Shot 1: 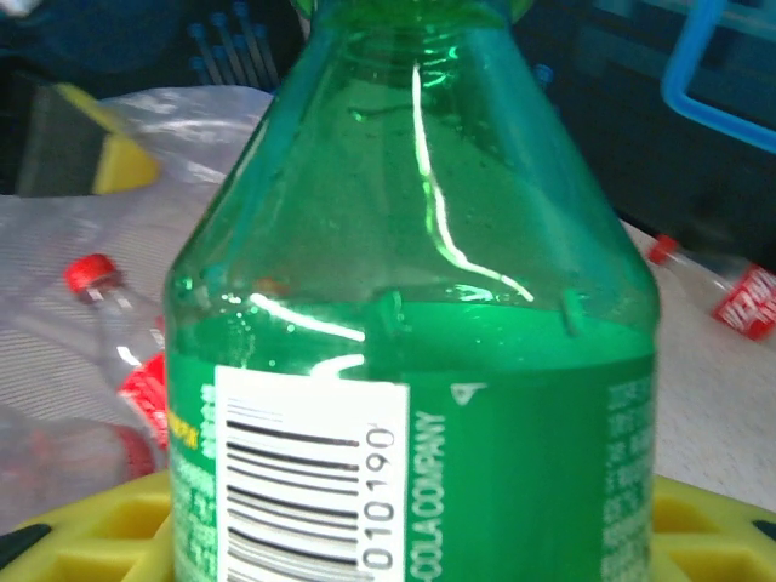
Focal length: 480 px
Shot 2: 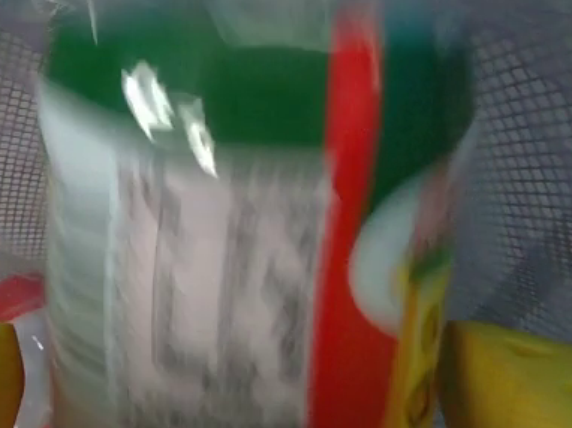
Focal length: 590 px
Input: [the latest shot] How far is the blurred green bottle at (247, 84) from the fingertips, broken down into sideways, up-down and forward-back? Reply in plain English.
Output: 0.002m to the right, 0.046m up and 0.002m back to get there.
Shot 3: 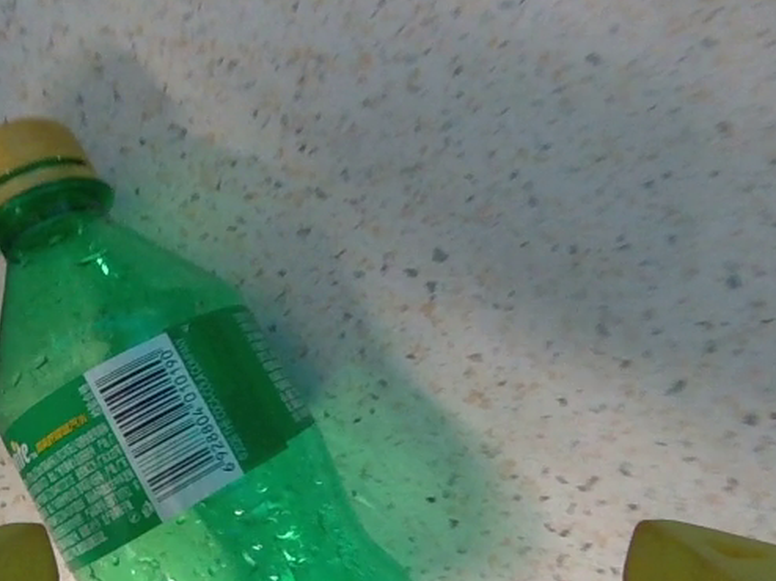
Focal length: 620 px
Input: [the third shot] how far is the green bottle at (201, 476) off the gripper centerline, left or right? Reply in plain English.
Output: Approximately 0.025m to the left.
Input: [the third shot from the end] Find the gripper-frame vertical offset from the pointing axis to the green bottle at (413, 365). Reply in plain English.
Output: Shift 0.047m up to line up.
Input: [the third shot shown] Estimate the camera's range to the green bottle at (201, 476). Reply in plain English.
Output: 0.112m from the camera.
